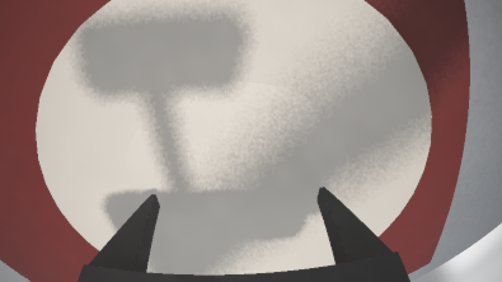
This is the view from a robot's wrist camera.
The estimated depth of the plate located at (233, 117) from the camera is 124 mm.
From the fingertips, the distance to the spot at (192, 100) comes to 64 mm.
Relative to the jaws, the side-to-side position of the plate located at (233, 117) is 3 mm left.
